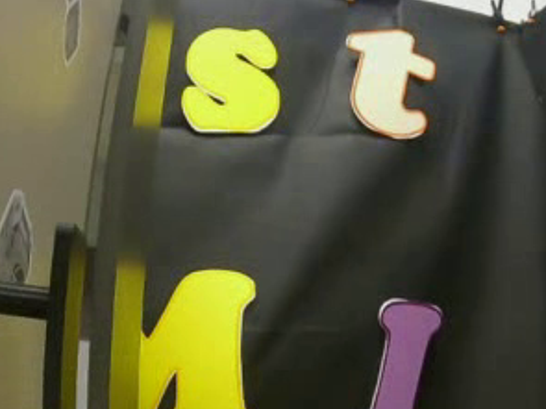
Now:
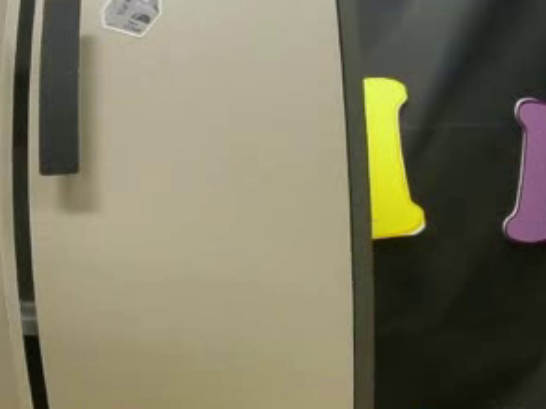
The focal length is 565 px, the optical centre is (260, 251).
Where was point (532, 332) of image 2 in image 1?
out of view
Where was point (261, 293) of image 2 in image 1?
out of view
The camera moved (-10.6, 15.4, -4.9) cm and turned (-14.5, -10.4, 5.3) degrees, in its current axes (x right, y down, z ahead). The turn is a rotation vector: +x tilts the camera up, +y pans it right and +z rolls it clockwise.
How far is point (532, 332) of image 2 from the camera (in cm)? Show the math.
Match in image 1: out of view, so can't triangulate
Depth ~ 98.0 cm
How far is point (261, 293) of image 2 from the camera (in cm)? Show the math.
Match in image 1: out of view, so can't triangulate
Depth ~ 41.2 cm
